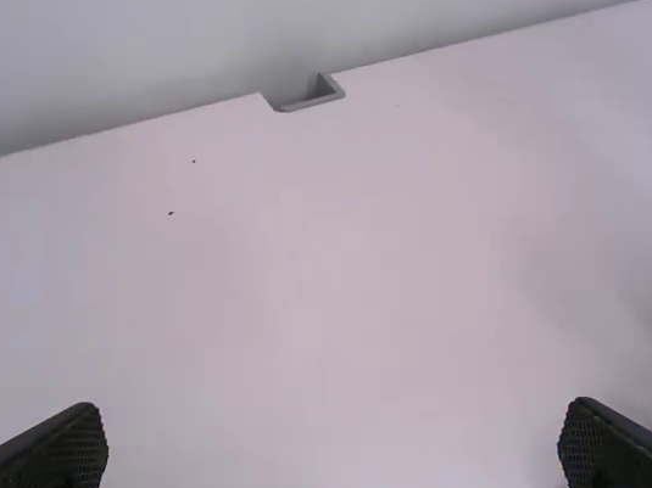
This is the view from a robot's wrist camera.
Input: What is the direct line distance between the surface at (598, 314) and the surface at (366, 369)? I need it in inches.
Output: 6.5
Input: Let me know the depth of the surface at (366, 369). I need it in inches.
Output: 10.3
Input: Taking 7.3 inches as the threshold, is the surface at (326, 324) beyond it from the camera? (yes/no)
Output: Yes.
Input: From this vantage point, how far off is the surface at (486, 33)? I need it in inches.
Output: 20.7
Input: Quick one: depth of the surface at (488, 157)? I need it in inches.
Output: 15.1
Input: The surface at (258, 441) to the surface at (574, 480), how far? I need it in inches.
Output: 6.8
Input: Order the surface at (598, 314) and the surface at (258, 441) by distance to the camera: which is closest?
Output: surface at (258, 441)
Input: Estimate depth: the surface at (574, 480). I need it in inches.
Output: 3.5
